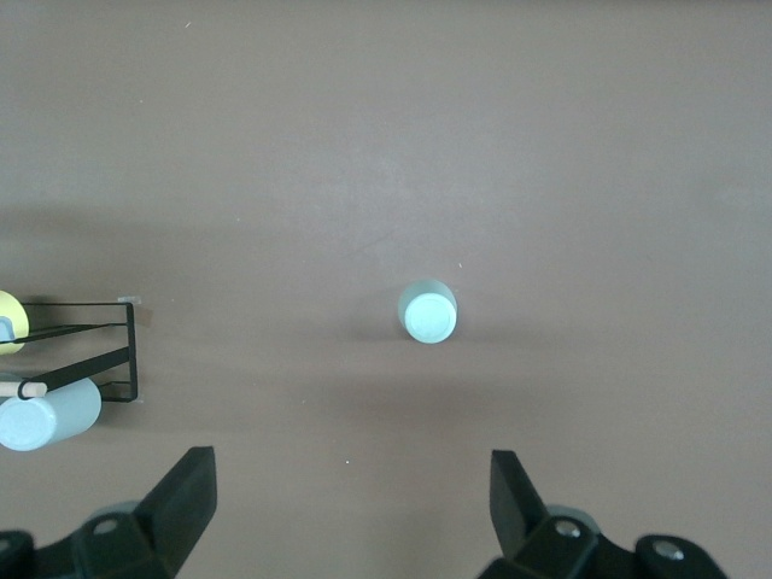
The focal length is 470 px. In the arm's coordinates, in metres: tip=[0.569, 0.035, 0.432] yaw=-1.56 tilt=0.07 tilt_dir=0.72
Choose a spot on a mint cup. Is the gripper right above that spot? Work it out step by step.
Mint cup: at (427, 315)
Spot straight below the gripper: (393, 317)
Gap right in the image ≈ 0.039 m
Gap up in the image ≈ 0.013 m
Image right, in the arm's axes = (cos(yaw), sin(yaw)) = (cos(-1.56), sin(-1.56)) = (0.011, -1.000)
Image up, in the arm's axes = (-sin(yaw), cos(yaw)) = (1.000, 0.011)
Move = gap right × image right + gap up × image up = 0.039 × (0.011, -1.000) + 0.013 × (1.000, 0.011) = (0.013, -0.039) m
New position = tip + move = (0.569, 0.035) + (0.013, -0.039) = (0.582, -0.004) m
Distance to move = √(0.013² + (-0.039)²) = 0.041 m
Lined up (within 0.02 m)? 0.041 ≥ 0.02, so no
